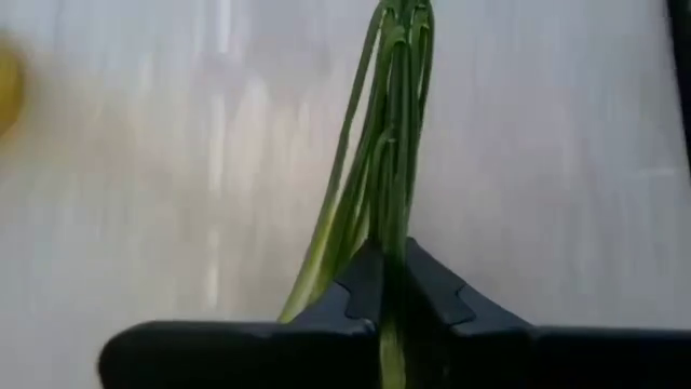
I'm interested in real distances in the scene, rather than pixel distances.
point-to-point distance pixel (14, 263)–pixel (561, 177): 23.7 centimetres
pixel (14, 263) or pixel (364, 300) farther away: pixel (14, 263)
distance between pixel (314, 170) and pixel (462, 72): 8.3 centimetres
pixel (561, 177) depth from viewpoint: 15.4 centimetres
camera range to pixel (655, 236): 14.9 centimetres
